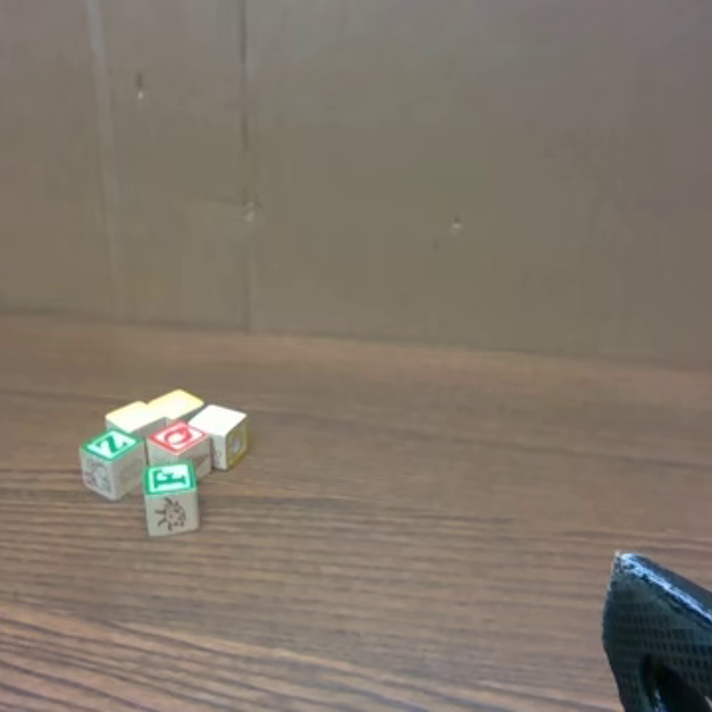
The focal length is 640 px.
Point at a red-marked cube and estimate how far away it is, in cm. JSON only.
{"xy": [180, 444], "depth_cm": 41.6}
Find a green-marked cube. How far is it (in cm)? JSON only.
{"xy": [113, 453], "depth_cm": 40.4}
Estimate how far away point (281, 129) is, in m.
0.575
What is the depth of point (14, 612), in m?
0.327
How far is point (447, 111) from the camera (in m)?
0.541
